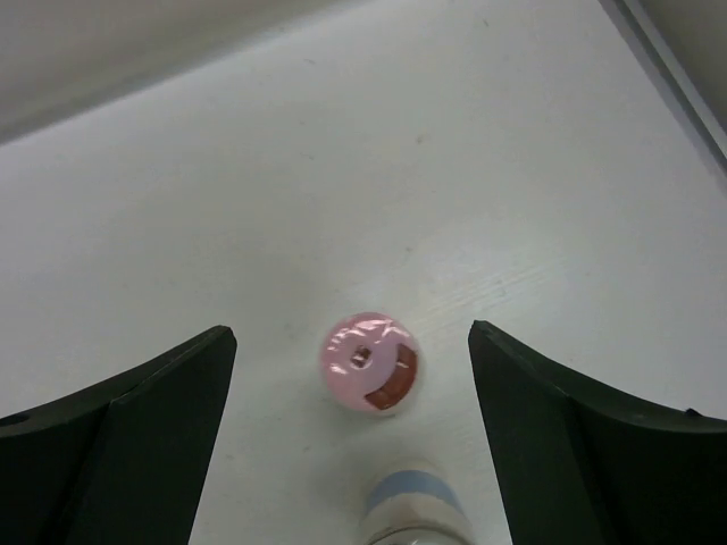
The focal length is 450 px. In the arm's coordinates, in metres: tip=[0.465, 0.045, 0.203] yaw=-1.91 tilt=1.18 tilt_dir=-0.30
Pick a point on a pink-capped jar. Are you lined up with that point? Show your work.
Pink-capped jar: pixel (372, 360)
Where the gripper would land, going straight down: (371, 358)
Error right in the image ≈ 0.000 m
Error up in the image ≈ -0.001 m
Image right, in the arm's axes = (cos(yaw), sin(yaw)) = (cos(-1.91), sin(-1.91)) = (-0.333, -0.943)
Image up, in the arm's axes = (-sin(yaw), cos(yaw)) = (0.943, -0.333)
Move = error right · image right + error up · image up = 0.000 · (-0.333, -0.943) + (-0.001) · (0.943, -0.333) = (-0.001, 0.000) m
Goal = tip + move = (0.465, 0.045) + (-0.001, 0.000) = (0.464, 0.045) m
Distance to move = √((-0.001)² + 0.000²) = 0.001 m
Lined up (within 0.02 m)? 0.001 < 0.02, so yes
